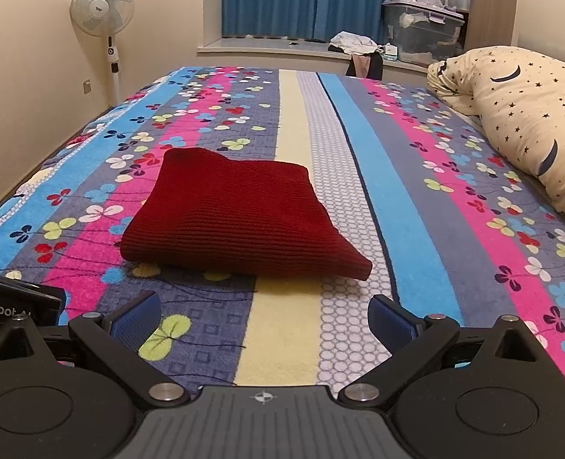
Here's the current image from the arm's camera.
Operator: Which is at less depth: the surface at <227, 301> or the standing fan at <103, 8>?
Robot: the surface at <227, 301>
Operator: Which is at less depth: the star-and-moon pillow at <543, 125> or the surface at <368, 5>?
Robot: the star-and-moon pillow at <543, 125>
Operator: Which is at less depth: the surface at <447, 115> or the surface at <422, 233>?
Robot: the surface at <422, 233>
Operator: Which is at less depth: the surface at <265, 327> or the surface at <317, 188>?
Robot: the surface at <265, 327>
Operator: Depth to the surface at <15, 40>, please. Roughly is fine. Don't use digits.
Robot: one hundred six centimetres
